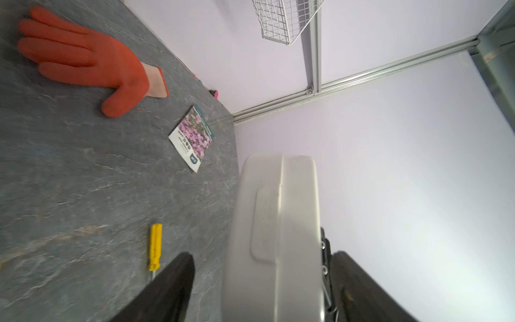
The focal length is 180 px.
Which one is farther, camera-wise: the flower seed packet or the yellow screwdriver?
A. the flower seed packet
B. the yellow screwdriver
A

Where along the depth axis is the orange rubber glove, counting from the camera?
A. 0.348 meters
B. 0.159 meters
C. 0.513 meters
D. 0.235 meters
D

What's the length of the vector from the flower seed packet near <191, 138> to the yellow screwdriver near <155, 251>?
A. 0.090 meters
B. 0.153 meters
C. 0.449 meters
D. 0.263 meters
D

